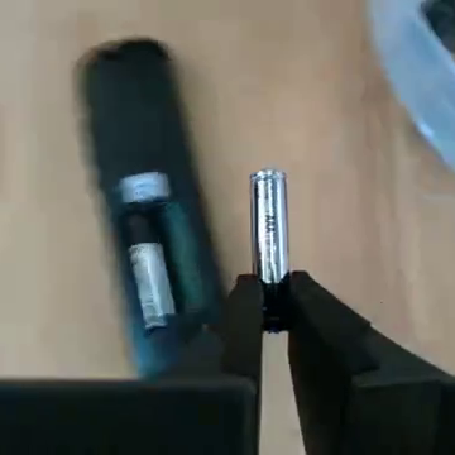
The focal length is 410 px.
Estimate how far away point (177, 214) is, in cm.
15.8
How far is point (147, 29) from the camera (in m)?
0.193
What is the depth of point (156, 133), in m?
0.166
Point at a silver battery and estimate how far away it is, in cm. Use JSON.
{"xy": [268, 181], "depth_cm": 10.7}
